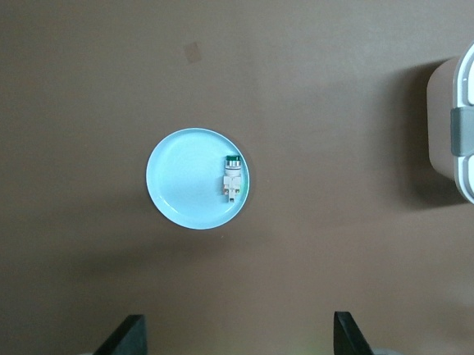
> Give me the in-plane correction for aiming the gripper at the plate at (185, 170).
Just 5.1in to the left and 3.1in up.
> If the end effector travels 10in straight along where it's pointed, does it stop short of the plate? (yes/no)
Yes
